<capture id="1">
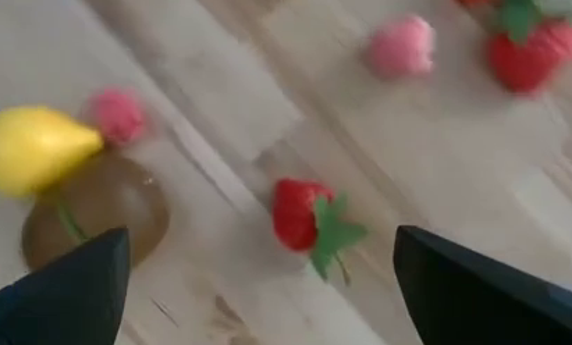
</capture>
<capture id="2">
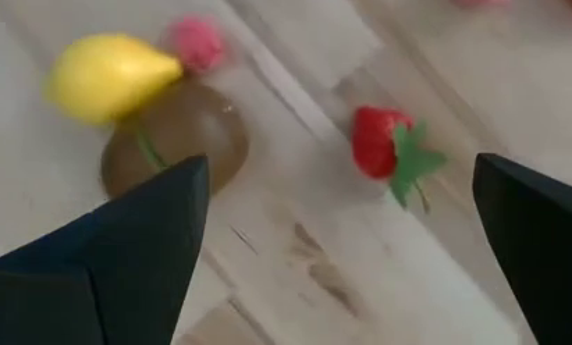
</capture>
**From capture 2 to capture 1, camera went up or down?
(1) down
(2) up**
2

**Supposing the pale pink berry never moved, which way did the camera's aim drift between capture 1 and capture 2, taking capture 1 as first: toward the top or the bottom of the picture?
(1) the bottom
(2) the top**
1

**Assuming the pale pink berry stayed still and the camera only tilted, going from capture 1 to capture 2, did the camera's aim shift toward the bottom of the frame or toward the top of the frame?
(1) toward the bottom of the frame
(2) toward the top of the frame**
1

